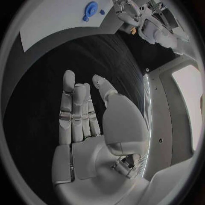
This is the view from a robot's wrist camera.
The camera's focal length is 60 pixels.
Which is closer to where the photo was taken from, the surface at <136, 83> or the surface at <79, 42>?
surface at <79, 42>
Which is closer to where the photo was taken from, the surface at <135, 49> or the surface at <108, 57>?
surface at <108, 57>
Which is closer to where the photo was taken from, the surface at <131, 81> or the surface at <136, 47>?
surface at <131, 81>
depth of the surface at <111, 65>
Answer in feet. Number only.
3.1
